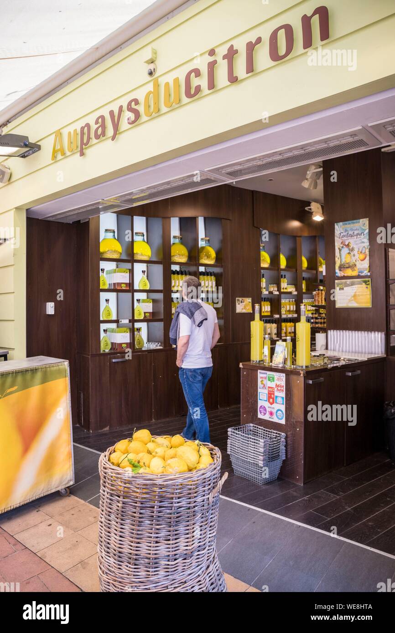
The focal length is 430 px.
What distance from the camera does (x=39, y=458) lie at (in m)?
3.17

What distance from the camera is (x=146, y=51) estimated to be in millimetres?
3098

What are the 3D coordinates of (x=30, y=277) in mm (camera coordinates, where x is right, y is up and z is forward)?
(-1927, 451, 4980)

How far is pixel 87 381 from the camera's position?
5148 mm

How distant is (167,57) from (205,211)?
10.5ft

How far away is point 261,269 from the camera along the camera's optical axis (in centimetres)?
704

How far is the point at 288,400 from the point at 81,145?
9.06 feet

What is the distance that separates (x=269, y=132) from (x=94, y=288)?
10.5 feet

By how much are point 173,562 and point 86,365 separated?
12.7 feet

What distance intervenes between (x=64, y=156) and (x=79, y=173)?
1.09 ft

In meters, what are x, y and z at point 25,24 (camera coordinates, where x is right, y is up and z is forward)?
(-1.22, 2.08, 3.06)

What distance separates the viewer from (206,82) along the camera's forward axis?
270 centimetres

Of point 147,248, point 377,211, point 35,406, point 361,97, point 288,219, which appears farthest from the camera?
point 288,219

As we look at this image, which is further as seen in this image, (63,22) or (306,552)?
(63,22)

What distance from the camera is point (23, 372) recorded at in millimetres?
3111

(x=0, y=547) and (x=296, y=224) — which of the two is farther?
(x=296, y=224)

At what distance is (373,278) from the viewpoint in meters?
4.59

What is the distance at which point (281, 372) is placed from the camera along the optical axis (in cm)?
358

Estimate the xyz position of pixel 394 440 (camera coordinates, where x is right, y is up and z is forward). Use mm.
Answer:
(1818, -1145, 3971)

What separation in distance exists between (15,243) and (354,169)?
383 cm

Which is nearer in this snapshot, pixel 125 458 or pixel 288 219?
pixel 125 458

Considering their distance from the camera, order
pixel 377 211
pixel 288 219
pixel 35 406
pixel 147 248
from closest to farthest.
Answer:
pixel 35 406, pixel 377 211, pixel 147 248, pixel 288 219

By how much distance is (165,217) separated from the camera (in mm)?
5781
